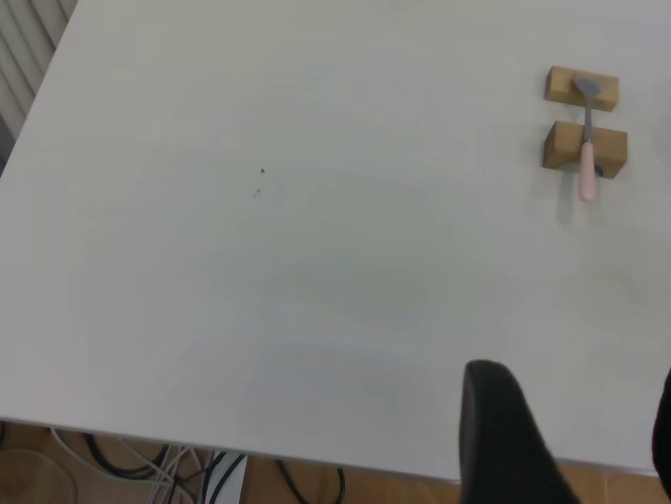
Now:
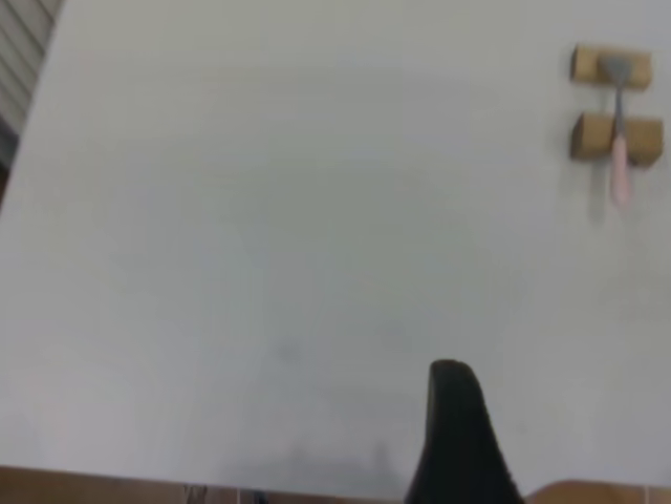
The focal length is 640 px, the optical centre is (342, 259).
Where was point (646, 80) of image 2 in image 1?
[613, 101]
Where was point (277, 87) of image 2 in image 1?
[274, 86]
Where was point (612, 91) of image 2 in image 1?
[583, 109]
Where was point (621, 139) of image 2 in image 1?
[589, 143]
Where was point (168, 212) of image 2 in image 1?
[161, 187]
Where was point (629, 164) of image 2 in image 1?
[596, 170]
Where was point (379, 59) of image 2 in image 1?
[370, 68]
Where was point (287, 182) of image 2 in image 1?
[278, 168]
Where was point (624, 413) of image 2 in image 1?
[589, 393]
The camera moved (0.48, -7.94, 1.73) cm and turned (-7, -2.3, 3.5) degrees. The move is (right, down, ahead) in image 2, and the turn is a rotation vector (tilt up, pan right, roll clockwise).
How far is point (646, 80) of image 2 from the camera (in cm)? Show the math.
In image 1: (613, 101)
Lens distortion: small
Without the rotation = (613, 101) rotated by (7, 2.3, -3.5) degrees = (642, -7)
Disparity in y = -7 - 80 = -87 px
Pixels from centre = -7 - 259 = -266 px
Depth = (focal length × move down - pixels from centre × move ahead) / disparity = (640 × (-7.94) - (-266) × 1.73) / (-87) = (-5081.6 - (-460.18)) / (-87) = -4621.42 / (-87) = 53.1 cm
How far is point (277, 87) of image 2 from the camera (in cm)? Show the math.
In image 1: (274, 86)
Lens distortion: small
Without the rotation = (274, 86) rotated by (7, 2.3, -3.5) degrees = (284, 4)
Disparity in y = 4 - 87 = -83 px
Pixels from centre = 4 - 259 = -255 px
Depth = (focal length × move down - pixels from centre × move ahead) / disparity = (640 × (-7.94) - (-255) × 1.73) / (-83) = (-5081.6 - (-441.15)) / (-83) = -4640.45 / (-83) = 55.9 cm
